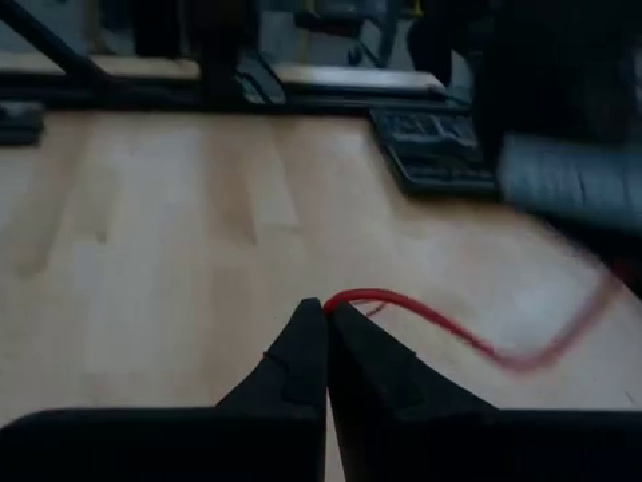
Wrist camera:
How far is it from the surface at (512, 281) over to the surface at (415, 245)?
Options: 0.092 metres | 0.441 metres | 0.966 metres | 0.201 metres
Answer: 0.092 metres
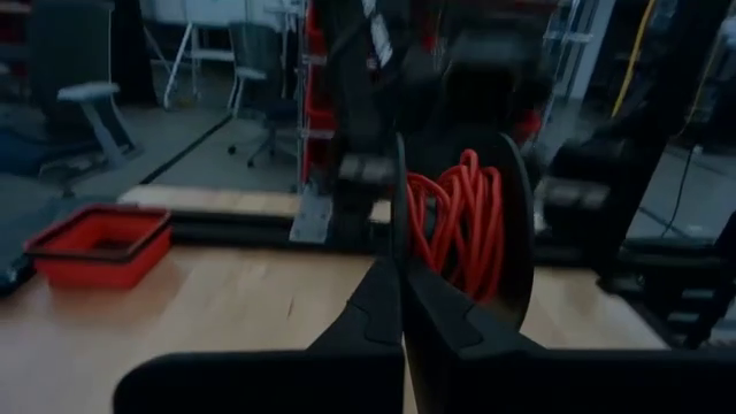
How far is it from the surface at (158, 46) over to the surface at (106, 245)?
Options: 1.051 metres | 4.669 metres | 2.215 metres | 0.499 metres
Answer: 4.669 metres
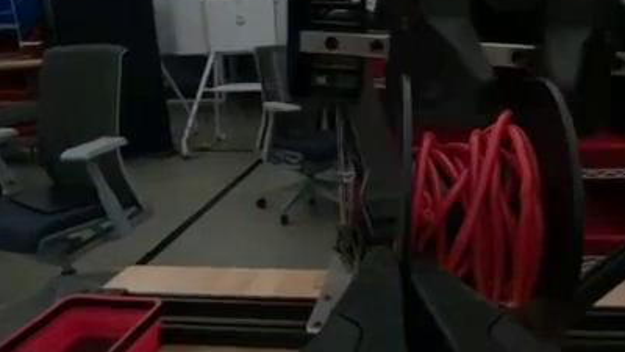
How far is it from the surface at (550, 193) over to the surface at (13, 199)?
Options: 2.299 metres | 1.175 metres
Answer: 2.299 metres
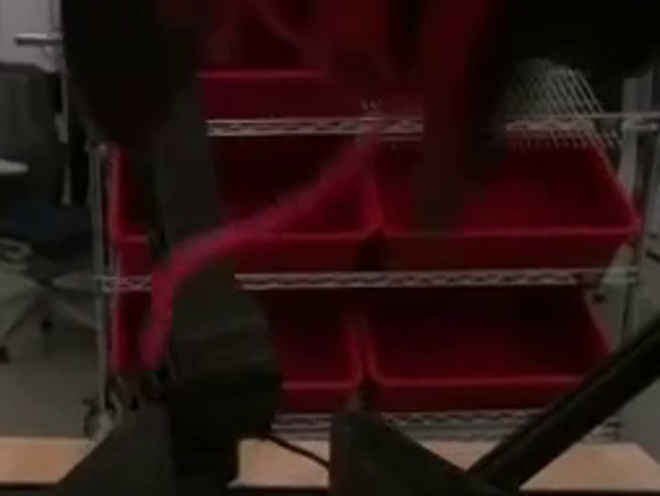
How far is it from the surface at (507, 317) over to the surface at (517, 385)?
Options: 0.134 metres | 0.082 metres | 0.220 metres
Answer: 0.220 metres
